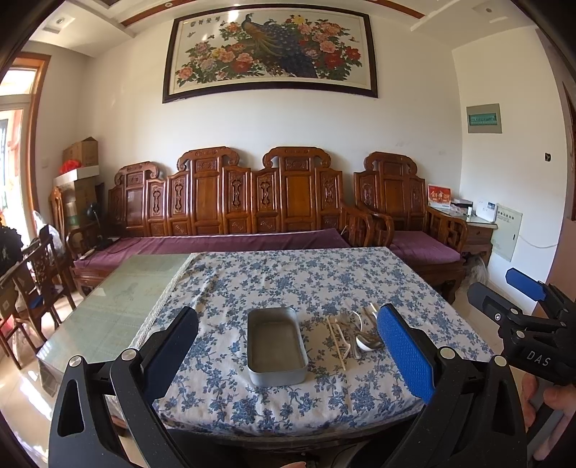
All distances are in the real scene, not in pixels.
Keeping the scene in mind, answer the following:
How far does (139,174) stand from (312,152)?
1.489m

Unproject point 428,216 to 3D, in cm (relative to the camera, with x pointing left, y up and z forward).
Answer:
(-123.4, 24.6, 164.4)

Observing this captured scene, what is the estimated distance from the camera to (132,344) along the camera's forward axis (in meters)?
0.448

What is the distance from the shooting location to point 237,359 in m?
0.457

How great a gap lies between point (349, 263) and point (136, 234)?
175.6 cm

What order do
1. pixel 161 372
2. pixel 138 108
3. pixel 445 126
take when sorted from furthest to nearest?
1. pixel 445 126
2. pixel 138 108
3. pixel 161 372

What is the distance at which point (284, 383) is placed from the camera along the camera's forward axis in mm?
389

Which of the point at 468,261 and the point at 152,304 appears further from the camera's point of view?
the point at 468,261

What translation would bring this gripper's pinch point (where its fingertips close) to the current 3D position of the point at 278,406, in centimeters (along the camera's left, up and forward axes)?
(1.8, -27.6, 21.5)

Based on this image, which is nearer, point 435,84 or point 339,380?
point 339,380

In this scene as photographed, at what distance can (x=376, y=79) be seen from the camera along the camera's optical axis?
4.602 ft

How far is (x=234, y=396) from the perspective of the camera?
361mm

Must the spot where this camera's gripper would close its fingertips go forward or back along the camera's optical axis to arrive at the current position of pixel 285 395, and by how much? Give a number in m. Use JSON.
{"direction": "forward", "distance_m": 0.240}

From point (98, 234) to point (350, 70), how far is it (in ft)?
8.346

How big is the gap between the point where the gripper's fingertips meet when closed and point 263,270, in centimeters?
75.2

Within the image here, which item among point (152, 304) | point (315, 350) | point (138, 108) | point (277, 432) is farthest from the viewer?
point (138, 108)

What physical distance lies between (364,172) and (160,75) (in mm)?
2009

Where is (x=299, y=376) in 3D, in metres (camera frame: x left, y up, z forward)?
(-0.023, -0.264, 0.388)

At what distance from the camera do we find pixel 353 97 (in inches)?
58.34

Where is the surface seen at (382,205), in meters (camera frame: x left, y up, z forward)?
(-0.782, 0.330, 1.693)

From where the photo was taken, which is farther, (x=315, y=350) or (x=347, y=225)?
(x=347, y=225)

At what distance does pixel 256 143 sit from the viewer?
1598mm

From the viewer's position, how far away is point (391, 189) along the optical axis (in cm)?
167.9

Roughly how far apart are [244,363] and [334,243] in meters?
1.102

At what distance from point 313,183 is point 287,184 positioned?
0.654ft

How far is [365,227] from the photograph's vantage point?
1250 millimetres

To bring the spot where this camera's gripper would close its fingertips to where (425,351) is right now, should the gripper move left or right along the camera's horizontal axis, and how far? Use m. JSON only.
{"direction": "right", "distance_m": 0.057}
